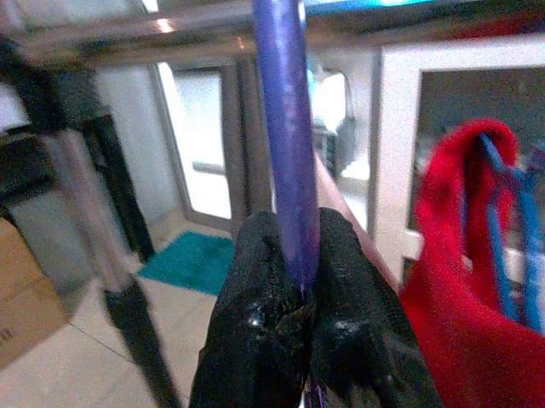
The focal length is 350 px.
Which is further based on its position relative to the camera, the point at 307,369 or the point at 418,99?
the point at 418,99

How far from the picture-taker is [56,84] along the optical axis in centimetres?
18.8

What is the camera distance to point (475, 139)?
0.15 m

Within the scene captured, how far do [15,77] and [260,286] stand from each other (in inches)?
7.60

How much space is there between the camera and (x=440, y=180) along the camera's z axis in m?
0.16

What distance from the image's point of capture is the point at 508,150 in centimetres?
14.6

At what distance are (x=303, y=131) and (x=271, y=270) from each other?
0.090 feet

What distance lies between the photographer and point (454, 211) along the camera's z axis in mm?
153

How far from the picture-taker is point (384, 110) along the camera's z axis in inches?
23.72

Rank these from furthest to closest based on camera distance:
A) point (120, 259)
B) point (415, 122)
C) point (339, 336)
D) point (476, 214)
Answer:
point (415, 122)
point (120, 259)
point (476, 214)
point (339, 336)

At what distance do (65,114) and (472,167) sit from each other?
0.716 feet

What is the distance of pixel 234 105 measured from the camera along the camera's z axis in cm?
97.3

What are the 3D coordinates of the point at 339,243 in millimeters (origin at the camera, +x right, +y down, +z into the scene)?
(14, 9, 72)

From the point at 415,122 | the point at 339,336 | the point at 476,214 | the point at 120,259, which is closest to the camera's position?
the point at 339,336

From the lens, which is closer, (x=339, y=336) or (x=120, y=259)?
(x=339, y=336)

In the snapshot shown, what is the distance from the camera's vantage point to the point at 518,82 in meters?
0.49

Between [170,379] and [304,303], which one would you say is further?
[170,379]

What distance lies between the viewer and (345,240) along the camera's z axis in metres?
0.07

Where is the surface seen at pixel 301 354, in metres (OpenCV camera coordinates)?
(0.005, 0.028, 0.062)

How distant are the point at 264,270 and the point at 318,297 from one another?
0.037 ft

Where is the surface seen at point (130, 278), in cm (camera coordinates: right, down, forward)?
(-10.9, 6.0, 26.1)
